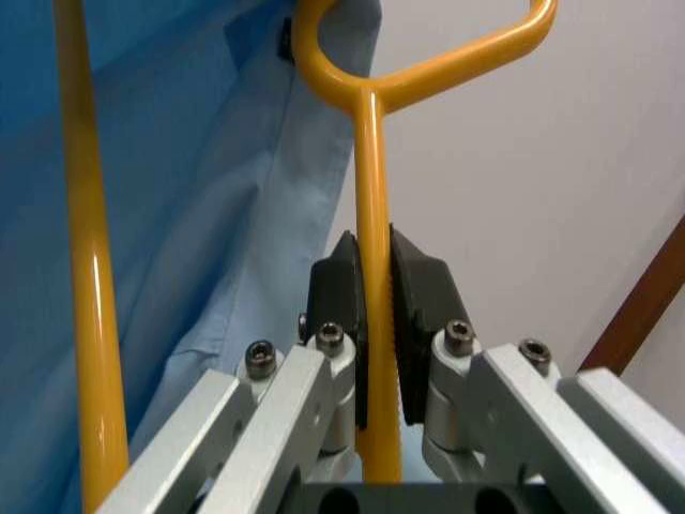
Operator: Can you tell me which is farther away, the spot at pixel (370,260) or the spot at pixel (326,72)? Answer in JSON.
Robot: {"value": "spot at pixel (326,72)"}
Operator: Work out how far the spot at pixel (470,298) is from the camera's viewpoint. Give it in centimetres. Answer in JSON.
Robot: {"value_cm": 65.1}
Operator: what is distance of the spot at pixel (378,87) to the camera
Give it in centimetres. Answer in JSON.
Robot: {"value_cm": 14.1}
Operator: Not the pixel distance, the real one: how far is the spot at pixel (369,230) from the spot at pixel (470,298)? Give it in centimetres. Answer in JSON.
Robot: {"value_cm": 58.2}
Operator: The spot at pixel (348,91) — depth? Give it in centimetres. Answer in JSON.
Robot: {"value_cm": 14.2}
